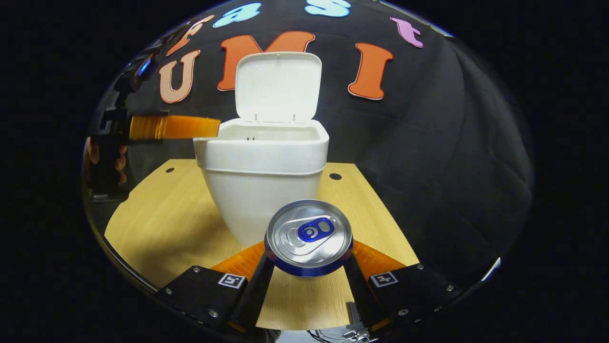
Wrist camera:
The distance between the lens and the pop can @ (309, 237) is 0.099 metres.
Looking at the spot at pixel (263, 148) and the spot at pixel (277, 217), what sits nearer the lens is the spot at pixel (277, 217).
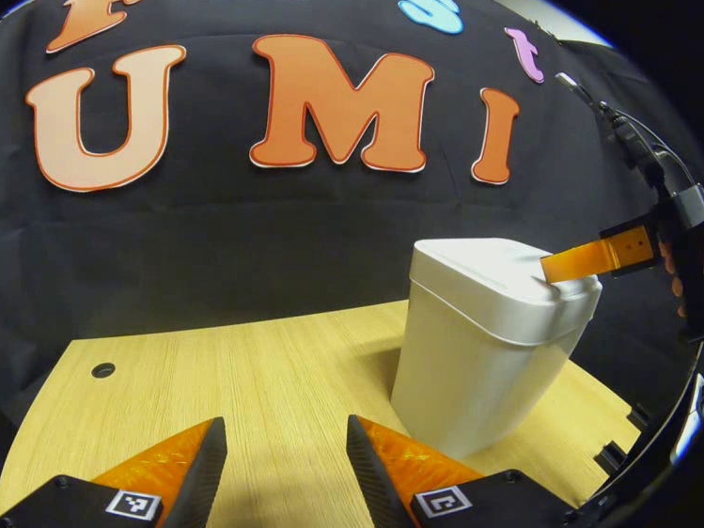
The distance between the lens and the wooden bench @ (207, 372) is 0.469 metres.
Looking at the black cloth wall @ (56, 259) and the spot at pixel (76, 128), what sits nearer the lens is the spot at pixel (76, 128).
